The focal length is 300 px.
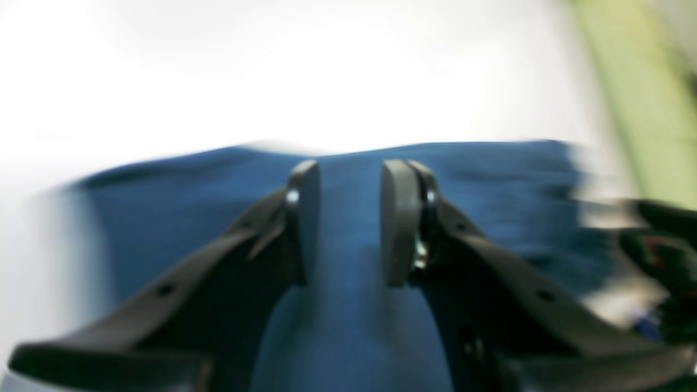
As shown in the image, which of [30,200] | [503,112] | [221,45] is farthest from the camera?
[503,112]

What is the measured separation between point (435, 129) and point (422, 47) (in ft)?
0.245

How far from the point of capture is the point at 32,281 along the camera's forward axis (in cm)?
12.0

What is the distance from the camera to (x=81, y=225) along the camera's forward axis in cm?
13.1

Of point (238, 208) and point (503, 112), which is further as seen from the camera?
point (503, 112)

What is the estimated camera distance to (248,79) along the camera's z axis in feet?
0.587

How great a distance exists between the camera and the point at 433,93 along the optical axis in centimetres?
24.5

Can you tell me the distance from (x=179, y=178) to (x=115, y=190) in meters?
0.027

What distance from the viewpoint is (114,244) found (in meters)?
0.135

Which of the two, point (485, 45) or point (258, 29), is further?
point (485, 45)

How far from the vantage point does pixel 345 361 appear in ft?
0.548

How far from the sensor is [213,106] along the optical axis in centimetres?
16.7

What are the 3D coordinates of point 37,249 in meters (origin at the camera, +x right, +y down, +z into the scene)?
(-0.134, 0.021, 0.123)

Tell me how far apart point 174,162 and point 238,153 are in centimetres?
3.2

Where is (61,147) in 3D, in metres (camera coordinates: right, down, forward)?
(-0.134, -0.024, 0.133)

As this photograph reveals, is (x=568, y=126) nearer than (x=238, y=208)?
No

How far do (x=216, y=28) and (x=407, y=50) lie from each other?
0.472 ft

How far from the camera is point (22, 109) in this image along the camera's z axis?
12.9 centimetres

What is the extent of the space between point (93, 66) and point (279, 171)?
103 millimetres

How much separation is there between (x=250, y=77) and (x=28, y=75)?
100 millimetres

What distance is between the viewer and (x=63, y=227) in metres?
0.128

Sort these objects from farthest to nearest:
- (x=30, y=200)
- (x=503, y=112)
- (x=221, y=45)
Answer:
(x=503, y=112)
(x=221, y=45)
(x=30, y=200)

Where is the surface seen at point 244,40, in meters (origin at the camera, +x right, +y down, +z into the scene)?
(-0.068, -0.098, 0.182)
